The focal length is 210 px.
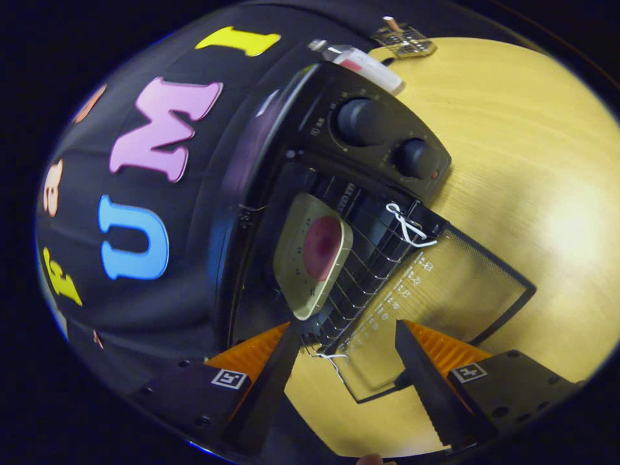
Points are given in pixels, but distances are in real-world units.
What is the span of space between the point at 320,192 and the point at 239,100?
20.39 inches

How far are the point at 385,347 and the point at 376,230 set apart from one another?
0.566 ft

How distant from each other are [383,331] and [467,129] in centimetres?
31.1

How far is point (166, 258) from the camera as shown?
0.639 m

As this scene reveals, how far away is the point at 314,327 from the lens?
28.5 centimetres

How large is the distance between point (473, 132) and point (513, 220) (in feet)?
0.421

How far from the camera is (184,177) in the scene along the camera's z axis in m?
0.556

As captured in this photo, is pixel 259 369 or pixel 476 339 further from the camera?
pixel 476 339

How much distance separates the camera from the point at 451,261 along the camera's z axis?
177 mm

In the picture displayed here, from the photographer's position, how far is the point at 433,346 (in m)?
0.087

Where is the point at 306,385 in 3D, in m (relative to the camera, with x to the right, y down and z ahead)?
(-0.027, 0.401, 0.364)

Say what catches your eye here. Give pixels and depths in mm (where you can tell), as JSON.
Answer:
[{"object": "white wire tie", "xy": [407, 227]}, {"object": "wooden table", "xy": [537, 194]}, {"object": "pale green plate", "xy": [304, 284], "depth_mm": 253}, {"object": "black toaster oven", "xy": [311, 128], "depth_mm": 111}, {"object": "wire rack", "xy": [368, 258]}]

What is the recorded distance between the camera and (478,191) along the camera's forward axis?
161mm

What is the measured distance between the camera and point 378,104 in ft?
0.338

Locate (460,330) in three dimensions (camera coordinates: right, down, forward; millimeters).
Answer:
(145, 112, 148)

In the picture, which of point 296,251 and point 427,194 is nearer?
point 427,194

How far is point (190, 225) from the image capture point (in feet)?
2.095

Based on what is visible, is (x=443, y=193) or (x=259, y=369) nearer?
(x=259, y=369)
